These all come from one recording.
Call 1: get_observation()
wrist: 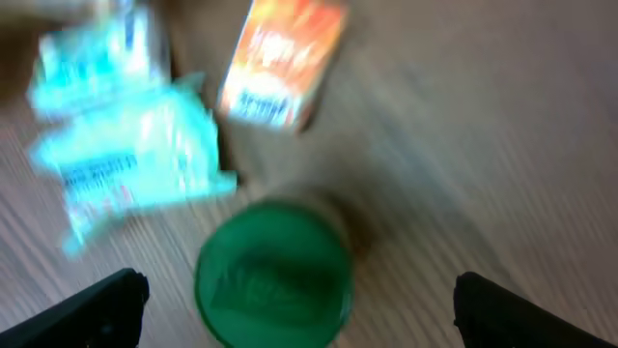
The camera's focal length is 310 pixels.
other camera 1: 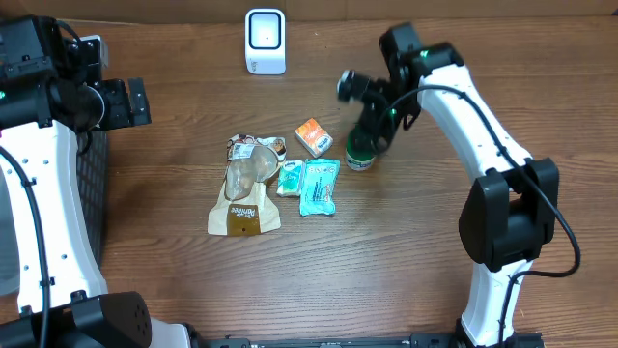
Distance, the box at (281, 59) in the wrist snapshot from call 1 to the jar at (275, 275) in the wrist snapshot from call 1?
Measured in 3D, the distance from the box at (281, 59) in the wrist snapshot from call 1 to the jar at (275, 275) in the wrist snapshot from call 1 is 11 cm.

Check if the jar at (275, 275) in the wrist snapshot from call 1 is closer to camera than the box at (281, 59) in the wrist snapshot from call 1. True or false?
True

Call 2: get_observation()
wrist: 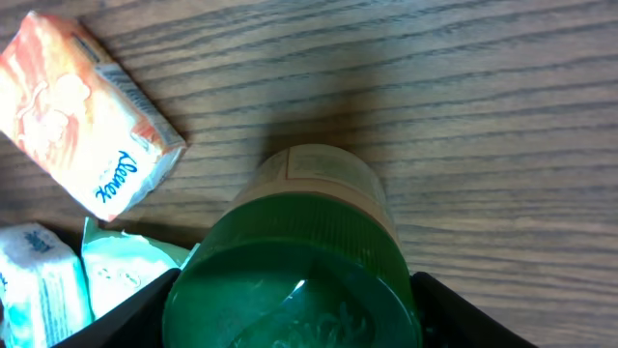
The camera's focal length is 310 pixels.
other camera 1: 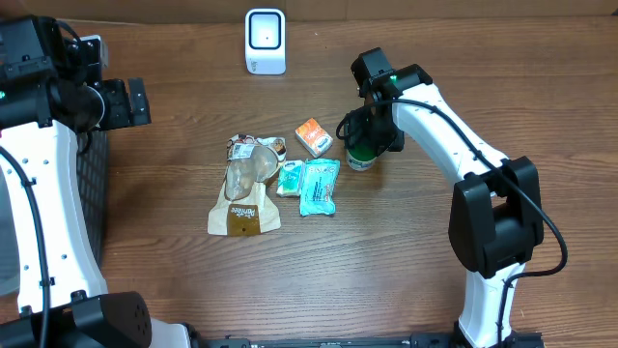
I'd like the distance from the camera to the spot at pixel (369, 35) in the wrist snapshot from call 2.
Relative to the camera, the spot at pixel (369, 35) in the wrist snapshot from call 2 sits at a depth of 13 cm.

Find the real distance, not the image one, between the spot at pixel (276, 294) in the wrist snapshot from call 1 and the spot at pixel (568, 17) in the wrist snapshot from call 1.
The spot at pixel (568, 17) in the wrist snapshot from call 1 lies at a distance from the spot at pixel (276, 294) in the wrist snapshot from call 1 of about 22 cm.

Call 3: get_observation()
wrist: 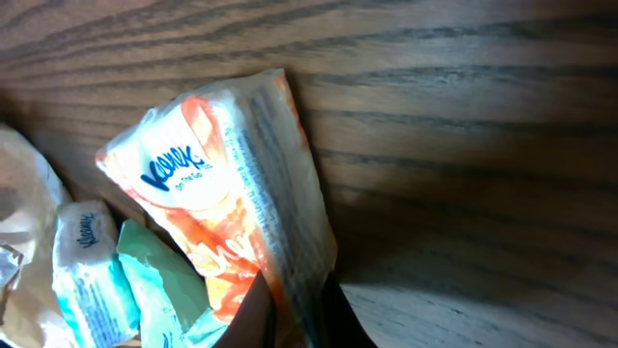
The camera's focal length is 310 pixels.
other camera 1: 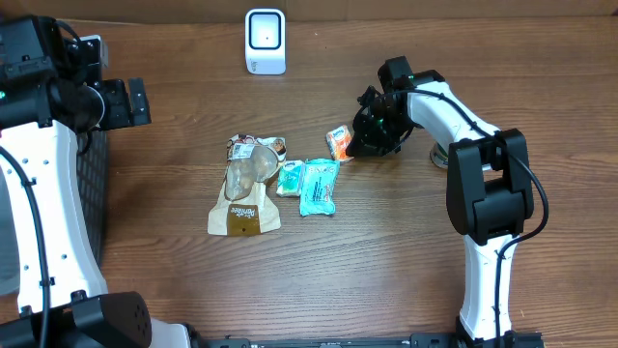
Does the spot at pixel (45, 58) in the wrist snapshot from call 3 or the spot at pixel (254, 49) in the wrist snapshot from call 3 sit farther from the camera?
Of the two, the spot at pixel (45, 58) in the wrist snapshot from call 3 and the spot at pixel (254, 49) in the wrist snapshot from call 3, the farther is the spot at pixel (45, 58) in the wrist snapshot from call 3.

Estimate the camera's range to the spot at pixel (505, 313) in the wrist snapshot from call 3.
The image puts the spot at pixel (505, 313) in the wrist snapshot from call 3 at a depth of 7 cm.

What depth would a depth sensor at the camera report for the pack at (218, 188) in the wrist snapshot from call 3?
From where the picture was taken, the pack at (218, 188) in the wrist snapshot from call 3 is about 8 cm away.

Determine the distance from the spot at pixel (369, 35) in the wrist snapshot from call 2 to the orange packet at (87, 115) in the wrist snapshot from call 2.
As the crow flies, the spot at pixel (369, 35) in the wrist snapshot from call 2 to the orange packet at (87, 115) in the wrist snapshot from call 2 is 12 cm.

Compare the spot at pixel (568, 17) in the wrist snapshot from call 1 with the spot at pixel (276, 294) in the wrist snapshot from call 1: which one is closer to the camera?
Of the spot at pixel (568, 17) in the wrist snapshot from call 1 and the spot at pixel (276, 294) in the wrist snapshot from call 1, the lower depth value goes to the spot at pixel (276, 294) in the wrist snapshot from call 1.

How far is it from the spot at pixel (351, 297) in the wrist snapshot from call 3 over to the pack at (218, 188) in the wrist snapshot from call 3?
Between the spot at pixel (351, 297) in the wrist snapshot from call 3 and the pack at (218, 188) in the wrist snapshot from call 3, the distance is 6 cm.

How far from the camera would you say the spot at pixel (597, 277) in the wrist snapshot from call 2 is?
The spot at pixel (597, 277) in the wrist snapshot from call 2 is at a depth of 15 cm.

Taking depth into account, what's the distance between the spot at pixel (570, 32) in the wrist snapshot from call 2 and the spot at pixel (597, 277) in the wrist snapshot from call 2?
A string stretched from the spot at pixel (570, 32) in the wrist snapshot from call 2 to the spot at pixel (597, 277) in the wrist snapshot from call 2 would measure 12 cm.

